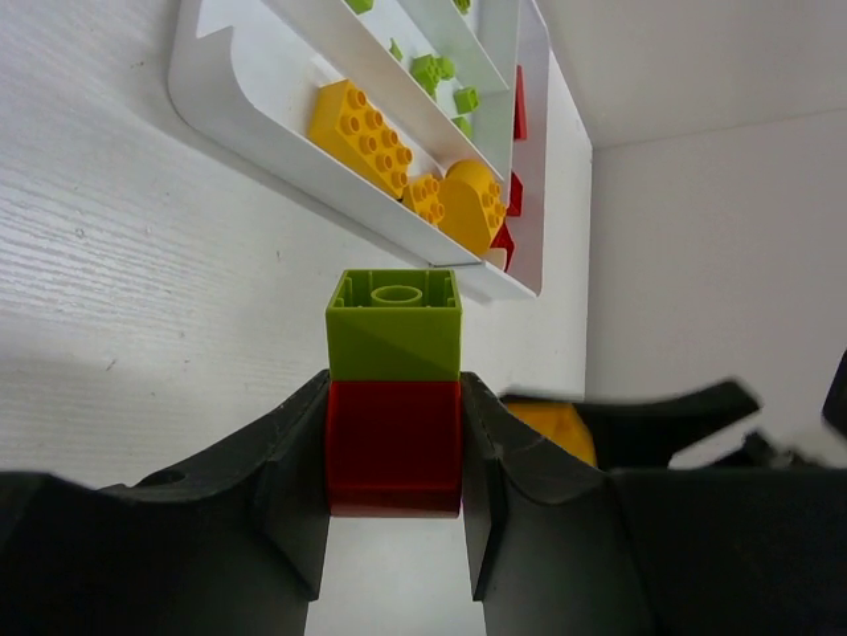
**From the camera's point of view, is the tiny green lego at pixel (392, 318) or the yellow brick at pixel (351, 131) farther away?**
yellow brick

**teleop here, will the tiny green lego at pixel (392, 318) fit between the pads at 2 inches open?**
yep

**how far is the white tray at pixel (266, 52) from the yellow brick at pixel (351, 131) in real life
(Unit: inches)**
2

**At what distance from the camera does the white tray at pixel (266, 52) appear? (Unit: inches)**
9

